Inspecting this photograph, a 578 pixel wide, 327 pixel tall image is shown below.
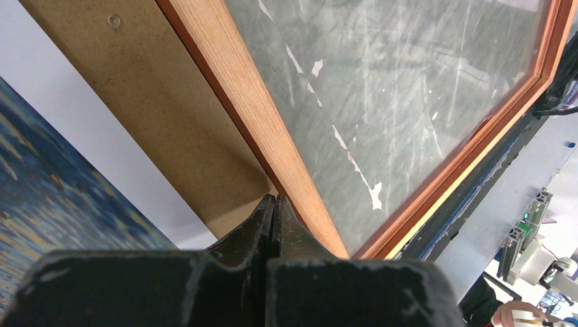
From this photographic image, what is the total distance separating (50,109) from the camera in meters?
0.088

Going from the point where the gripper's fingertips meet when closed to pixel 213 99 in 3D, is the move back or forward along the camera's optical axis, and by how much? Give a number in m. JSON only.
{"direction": "back", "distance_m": 0.032}

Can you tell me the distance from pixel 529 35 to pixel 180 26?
34.5 centimetres

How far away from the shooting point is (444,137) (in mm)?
270

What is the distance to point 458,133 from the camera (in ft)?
0.930

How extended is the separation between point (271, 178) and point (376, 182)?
4.47 inches

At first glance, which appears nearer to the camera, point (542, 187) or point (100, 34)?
point (100, 34)

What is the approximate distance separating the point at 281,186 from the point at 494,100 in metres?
0.282

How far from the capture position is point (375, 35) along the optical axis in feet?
0.536

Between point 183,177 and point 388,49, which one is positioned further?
point 388,49

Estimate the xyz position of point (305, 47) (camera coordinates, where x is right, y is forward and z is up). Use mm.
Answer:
(8, 139, 56)

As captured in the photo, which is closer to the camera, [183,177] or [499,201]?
[183,177]

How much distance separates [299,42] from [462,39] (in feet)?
0.506

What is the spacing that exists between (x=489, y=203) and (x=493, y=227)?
14.8 cm

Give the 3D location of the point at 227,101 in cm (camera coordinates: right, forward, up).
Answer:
(-2.3, 11.3, 2.4)

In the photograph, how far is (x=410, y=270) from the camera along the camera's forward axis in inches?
1.29

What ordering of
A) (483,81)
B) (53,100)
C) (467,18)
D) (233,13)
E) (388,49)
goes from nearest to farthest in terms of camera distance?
(53,100)
(233,13)
(388,49)
(467,18)
(483,81)

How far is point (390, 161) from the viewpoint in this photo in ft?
0.760

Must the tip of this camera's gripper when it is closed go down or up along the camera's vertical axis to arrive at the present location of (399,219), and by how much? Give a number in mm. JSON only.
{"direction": "down", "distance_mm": 33}

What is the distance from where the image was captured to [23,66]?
80mm

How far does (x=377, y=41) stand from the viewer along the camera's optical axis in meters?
0.166

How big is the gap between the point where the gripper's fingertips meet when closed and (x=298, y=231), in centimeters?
5.5

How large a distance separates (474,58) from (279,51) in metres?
0.195

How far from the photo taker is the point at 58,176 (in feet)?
0.319

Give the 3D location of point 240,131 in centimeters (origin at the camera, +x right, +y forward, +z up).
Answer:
(-2.1, 12.9, 1.5)

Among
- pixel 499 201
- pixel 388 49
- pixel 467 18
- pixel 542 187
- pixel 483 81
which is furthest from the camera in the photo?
pixel 542 187

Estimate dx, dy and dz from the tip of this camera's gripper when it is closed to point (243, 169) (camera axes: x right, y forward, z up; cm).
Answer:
(-1.5, -0.8, 1.6)
